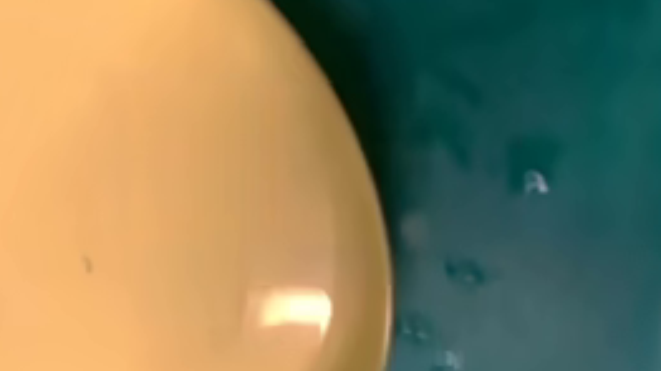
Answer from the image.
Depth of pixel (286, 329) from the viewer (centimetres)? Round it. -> Roughly 20 centimetres
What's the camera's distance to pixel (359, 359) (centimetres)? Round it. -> Roughly 20 centimetres
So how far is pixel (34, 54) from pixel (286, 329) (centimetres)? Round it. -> Roughly 9 centimetres
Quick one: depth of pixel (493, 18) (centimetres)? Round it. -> Roughly 17 centimetres
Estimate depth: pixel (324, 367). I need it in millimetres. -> Roughly 203 millimetres
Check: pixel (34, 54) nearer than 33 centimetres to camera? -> Yes
